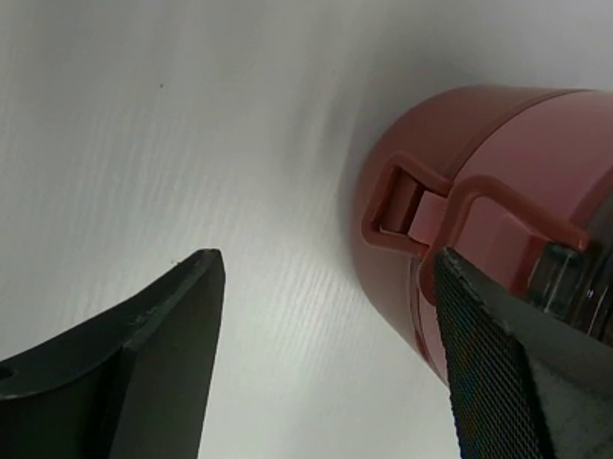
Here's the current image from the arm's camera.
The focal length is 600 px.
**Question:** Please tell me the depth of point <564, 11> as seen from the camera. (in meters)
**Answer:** 0.323 meters.

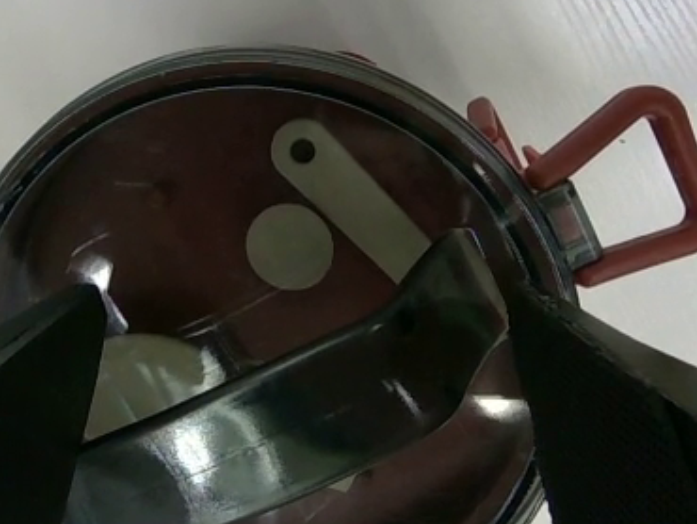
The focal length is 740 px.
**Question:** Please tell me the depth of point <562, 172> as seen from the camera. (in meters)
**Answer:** 0.157 meters.

